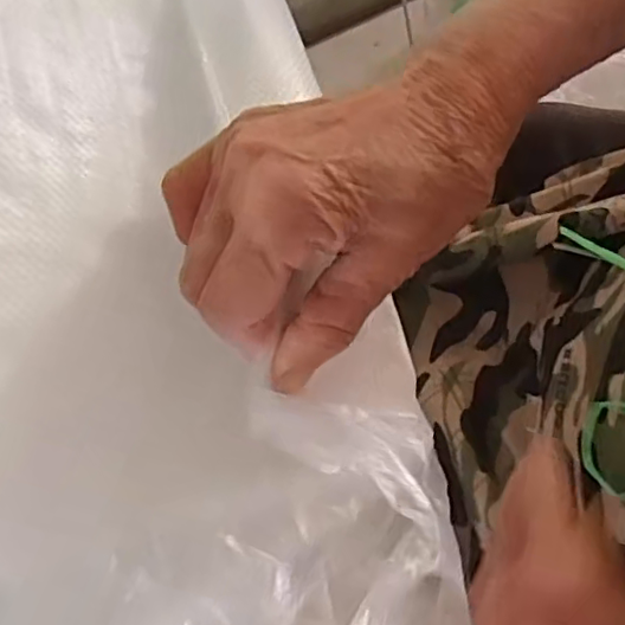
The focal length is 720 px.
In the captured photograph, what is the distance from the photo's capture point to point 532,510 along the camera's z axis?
0.948ft

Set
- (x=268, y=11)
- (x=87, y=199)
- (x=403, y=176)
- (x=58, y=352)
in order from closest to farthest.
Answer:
(x=403, y=176) → (x=58, y=352) → (x=87, y=199) → (x=268, y=11)

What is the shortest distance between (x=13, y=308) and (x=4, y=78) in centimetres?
8.1

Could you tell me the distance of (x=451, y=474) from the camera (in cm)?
41.7

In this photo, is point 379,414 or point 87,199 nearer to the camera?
point 379,414

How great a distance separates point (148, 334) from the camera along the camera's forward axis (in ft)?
0.837

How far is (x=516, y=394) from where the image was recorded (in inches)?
16.80

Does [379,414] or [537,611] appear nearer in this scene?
[379,414]

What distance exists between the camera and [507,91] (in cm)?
22.8

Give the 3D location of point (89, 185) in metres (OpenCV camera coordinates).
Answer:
(-0.077, -0.046, 0.264)

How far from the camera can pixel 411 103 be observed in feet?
0.746

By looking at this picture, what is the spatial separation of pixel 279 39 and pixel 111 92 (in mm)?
76

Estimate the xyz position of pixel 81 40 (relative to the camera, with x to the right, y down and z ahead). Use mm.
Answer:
(-87, -104, 278)

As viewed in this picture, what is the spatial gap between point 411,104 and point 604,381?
18.5cm

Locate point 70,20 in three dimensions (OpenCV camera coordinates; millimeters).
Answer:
(-91, -111, 277)

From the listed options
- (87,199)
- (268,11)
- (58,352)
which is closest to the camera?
(58,352)

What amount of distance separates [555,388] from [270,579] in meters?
0.207

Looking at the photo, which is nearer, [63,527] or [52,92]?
[63,527]

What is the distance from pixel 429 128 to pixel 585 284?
22.6 cm

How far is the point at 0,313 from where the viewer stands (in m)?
0.231

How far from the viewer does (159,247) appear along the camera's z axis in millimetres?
273

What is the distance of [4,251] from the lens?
238mm

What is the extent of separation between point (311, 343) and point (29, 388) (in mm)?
82
